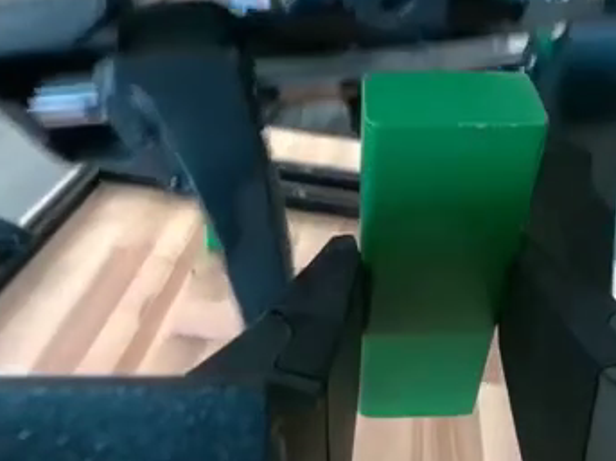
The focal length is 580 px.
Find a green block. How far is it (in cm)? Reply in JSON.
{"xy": [448, 241], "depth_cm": 9.1}
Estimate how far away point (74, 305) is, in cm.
48.9
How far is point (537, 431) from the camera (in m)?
0.08
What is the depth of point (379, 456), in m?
0.41
